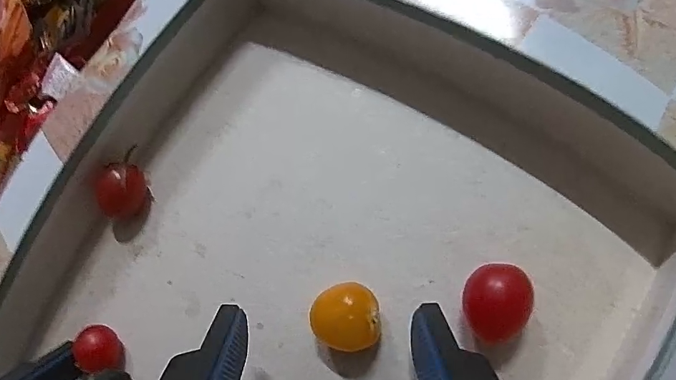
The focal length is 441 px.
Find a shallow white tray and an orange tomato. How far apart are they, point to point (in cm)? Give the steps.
Shallow white tray: at (482, 175), depth ~ 14.7 cm
Orange tomato: at (346, 315), depth ~ 12.7 cm
Gap in the image plane ~ 6.5 cm
Depth gap = 14.7 - 12.7 = 2.0 cm
Straight-line distance = sqrt(gap in the image plane**2 + depth gap**2) = sqrt(6.5**2 + 2.0**2) = 6.8 cm
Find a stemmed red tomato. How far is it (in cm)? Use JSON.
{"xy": [121, 188], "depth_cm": 16.5}
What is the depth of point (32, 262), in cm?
16.4
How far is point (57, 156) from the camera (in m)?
0.213
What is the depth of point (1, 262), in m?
0.207
